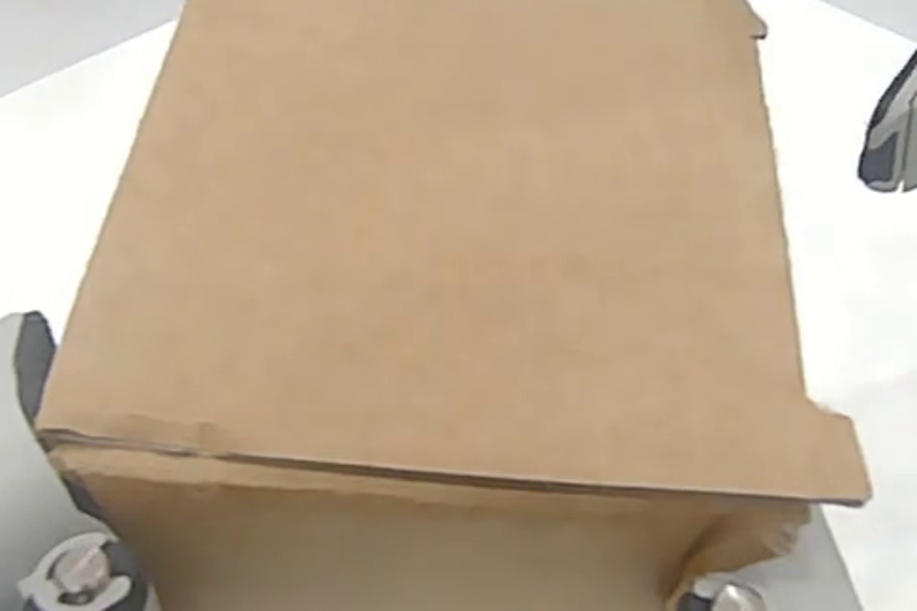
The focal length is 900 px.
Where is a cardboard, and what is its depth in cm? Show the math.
Pixel: (427, 363)
Edge pixels: (74, 308), (799, 358)
Size in pixels = √((799 - 74)² + (358 - 308)²) = 727 px
Actual size ≈ 7.6 cm
Distance = focal length · actual size / size in pixels = 900 · 7.6 / 727 = 9.4 cm
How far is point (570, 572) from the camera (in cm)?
10.0
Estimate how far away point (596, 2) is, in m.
0.12
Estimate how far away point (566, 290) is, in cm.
9.8
